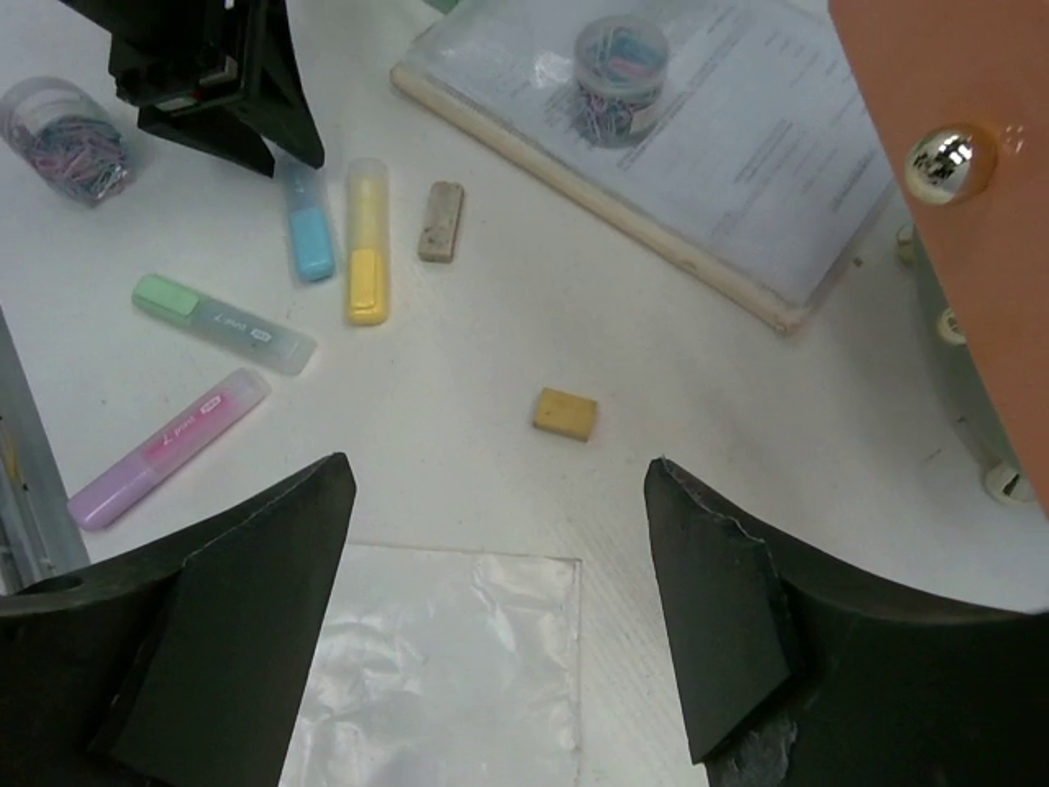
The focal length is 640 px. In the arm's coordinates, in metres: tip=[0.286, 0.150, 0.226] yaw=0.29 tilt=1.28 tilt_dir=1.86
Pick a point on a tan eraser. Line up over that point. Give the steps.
Tan eraser: pixel (564, 413)
Spot straight below the gripper: (509, 582)
Error right in the image ≈ 0.029 m
Error up in the image ≈ 0.090 m
Image right, in the arm's axes = (cos(yaw), sin(yaw)) = (cos(0.29), sin(0.29)) = (0.958, 0.286)
Image up, in the arm's axes = (-sin(yaw), cos(yaw)) = (-0.286, 0.958)
Move = error right × image right + error up × image up = 0.029 × (0.958, 0.286) + 0.090 × (-0.286, 0.958) = (0.002, 0.095) m
Target = tip + move = (0.286, 0.150) + (0.002, 0.095) = (0.288, 0.245) m
Distance to move = √(0.002² + 0.095²) = 0.095 m
Already lined up (within 0.02 m)? 0.095 ≥ 0.02, so no
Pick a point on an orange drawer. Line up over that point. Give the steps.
Orange drawer: pixel (967, 164)
Spot straight below the gripper: (509, 582)
Error right in the image ≈ 0.131 m
Error up in the image ≈ 0.090 m
Image right, in the arm's axes = (cos(yaw), sin(yaw)) = (cos(0.29), sin(0.29)) = (0.958, 0.286)
Image up, in the arm's axes = (-sin(yaw), cos(yaw)) = (-0.286, 0.958)
Move = error right × image right + error up × image up = 0.131 × (0.958, 0.286) + 0.090 × (-0.286, 0.958) = (0.100, 0.124) m
Target = tip + move = (0.286, 0.150) + (0.100, 0.124) = (0.386, 0.274) m
Distance to move = √(0.100² + 0.124²) = 0.159 m
Already lined up (within 0.02 m)? 0.159 ≥ 0.02, so no
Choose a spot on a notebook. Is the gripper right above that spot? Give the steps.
Notebook: pixel (672, 148)
Spot straight below the gripper: (509, 582)
Error right in the image ≈ 0.105 m
Error up in the image ≈ 0.281 m
Image right, in the arm's axes = (cos(yaw), sin(yaw)) = (cos(0.29), sin(0.29)) = (0.958, 0.286)
Image up, in the arm's axes = (-sin(yaw), cos(yaw)) = (-0.286, 0.958)
Move = error right × image right + error up × image up = 0.105 × (0.958, 0.286) + 0.281 × (-0.286, 0.958) = (0.020, 0.299) m
Target = tip + move = (0.286, 0.150) + (0.020, 0.299) = (0.306, 0.449) m
Distance to move = √(0.020² + 0.299²) = 0.300 m
Lined up (within 0.02 m)? 0.300 ≥ 0.02, so no
